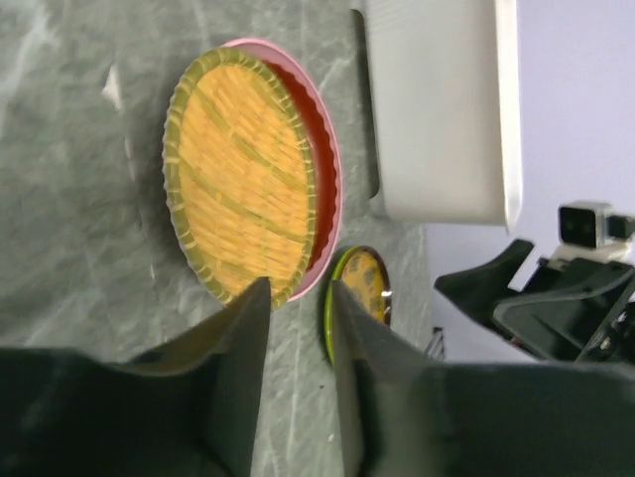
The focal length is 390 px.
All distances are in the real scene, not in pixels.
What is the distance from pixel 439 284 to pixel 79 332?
290mm

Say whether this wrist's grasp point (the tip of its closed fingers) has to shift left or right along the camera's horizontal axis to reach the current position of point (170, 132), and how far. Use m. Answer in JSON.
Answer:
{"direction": "left", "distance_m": 0.069}

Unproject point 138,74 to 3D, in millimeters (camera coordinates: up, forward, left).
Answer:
(99, 229, 106)

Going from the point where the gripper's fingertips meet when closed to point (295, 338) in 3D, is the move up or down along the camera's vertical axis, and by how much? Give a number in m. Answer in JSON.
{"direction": "down", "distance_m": 0.073}

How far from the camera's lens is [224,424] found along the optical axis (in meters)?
0.091

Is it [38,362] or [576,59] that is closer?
[38,362]

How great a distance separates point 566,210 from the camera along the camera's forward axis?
1.245 ft

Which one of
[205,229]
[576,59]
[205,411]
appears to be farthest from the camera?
[576,59]

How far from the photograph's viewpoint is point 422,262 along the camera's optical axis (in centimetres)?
72.7

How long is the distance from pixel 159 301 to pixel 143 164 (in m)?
0.084

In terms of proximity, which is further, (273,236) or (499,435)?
(273,236)

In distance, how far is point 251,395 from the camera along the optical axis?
4.95 inches

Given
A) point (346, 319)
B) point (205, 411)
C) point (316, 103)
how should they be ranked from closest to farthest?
1. point (205, 411)
2. point (346, 319)
3. point (316, 103)

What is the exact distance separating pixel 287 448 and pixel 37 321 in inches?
9.87

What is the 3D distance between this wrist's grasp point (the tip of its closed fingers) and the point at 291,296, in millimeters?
165

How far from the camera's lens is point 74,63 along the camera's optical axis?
19.7cm

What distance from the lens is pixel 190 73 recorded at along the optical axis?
0.711ft

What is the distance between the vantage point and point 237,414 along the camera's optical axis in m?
0.105

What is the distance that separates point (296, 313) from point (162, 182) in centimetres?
18.0

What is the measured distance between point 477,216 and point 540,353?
0.584 feet

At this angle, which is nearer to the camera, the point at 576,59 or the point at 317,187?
the point at 317,187

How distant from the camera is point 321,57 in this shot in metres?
0.415

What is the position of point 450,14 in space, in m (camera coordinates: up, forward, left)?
(0.236, 0.401, -0.141)

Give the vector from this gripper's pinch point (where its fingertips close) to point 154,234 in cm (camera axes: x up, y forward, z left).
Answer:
(2.2, 8.7, 9.3)

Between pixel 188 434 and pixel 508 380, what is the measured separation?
0.055m

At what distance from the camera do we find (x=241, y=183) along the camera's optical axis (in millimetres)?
275

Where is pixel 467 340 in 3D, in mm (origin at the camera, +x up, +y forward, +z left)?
(-211, 824, -323)
